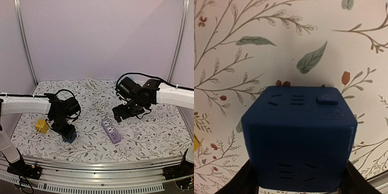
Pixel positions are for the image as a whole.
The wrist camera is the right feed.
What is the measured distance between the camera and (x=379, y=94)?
0.109m

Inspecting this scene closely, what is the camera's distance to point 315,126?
62 millimetres

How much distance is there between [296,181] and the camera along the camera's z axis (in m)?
0.077

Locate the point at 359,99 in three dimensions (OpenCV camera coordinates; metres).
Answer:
(0.061, 0.003, 0.113)

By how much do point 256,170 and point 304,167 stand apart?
31 millimetres

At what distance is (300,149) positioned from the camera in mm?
67

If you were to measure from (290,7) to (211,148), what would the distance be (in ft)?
0.626

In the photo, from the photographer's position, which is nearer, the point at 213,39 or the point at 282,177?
the point at 282,177

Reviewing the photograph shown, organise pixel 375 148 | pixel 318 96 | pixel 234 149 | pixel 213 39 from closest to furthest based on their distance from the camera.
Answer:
pixel 318 96 < pixel 213 39 < pixel 375 148 < pixel 234 149

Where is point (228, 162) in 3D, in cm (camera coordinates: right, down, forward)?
(-8.9, 9.4, 16.7)

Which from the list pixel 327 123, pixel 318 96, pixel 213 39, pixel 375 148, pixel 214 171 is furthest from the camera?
pixel 214 171

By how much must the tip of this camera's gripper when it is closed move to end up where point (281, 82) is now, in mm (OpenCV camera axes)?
(-13, -63, 22)

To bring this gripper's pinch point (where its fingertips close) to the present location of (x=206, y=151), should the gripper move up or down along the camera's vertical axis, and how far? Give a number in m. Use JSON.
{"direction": "down", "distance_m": 0.028}

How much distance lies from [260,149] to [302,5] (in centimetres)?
10.4

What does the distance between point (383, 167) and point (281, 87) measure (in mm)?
173

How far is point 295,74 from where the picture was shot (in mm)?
111

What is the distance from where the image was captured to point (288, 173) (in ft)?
0.245

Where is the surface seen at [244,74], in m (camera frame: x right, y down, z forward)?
(-0.042, -0.020, 0.116)

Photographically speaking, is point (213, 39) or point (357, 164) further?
point (357, 164)

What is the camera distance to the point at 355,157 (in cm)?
13.8

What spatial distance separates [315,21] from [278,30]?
1.18 inches

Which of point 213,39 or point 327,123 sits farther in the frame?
point 213,39

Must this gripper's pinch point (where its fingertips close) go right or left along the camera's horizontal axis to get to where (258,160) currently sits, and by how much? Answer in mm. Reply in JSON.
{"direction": "left", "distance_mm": 24}

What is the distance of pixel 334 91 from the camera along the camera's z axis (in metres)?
0.100

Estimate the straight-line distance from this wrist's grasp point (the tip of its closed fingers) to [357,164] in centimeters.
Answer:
9.8

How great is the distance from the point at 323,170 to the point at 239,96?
0.317 ft

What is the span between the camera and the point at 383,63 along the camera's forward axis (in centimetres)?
9.8
